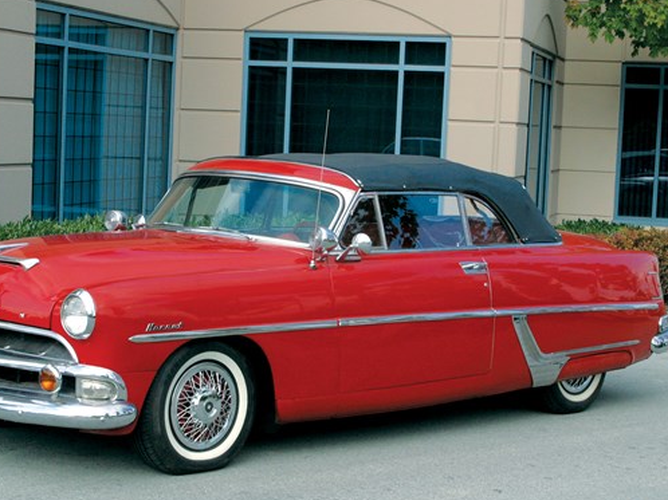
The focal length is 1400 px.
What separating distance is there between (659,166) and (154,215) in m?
14.4

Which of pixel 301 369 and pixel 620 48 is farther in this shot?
pixel 620 48

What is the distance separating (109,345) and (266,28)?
1114 cm

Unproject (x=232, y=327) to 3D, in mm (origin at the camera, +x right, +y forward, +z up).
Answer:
(-494, 6797, -380)

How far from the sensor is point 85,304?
20.9ft

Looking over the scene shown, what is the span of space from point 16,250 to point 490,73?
33.8 ft

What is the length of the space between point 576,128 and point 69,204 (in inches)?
373

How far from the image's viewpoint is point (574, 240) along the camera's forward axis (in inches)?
361

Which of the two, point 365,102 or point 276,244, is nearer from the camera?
point 276,244

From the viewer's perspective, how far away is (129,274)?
666cm

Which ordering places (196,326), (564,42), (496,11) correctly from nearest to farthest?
(196,326), (496,11), (564,42)

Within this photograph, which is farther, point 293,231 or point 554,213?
point 554,213

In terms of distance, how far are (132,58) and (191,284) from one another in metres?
9.44

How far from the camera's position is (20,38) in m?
12.9

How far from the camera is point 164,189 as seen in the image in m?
17.1

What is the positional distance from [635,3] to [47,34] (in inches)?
303

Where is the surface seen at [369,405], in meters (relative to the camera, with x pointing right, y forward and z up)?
(0.19, 7.51, -0.84)

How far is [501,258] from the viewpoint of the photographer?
8262 millimetres

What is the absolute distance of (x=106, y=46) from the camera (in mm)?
14987

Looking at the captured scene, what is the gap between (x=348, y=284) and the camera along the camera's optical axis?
7351 millimetres

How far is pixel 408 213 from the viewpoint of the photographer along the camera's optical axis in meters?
7.96

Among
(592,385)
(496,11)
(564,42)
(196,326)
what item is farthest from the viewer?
(564,42)

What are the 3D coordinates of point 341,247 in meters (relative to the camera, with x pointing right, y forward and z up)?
(0.04, 7.43, 0.01)
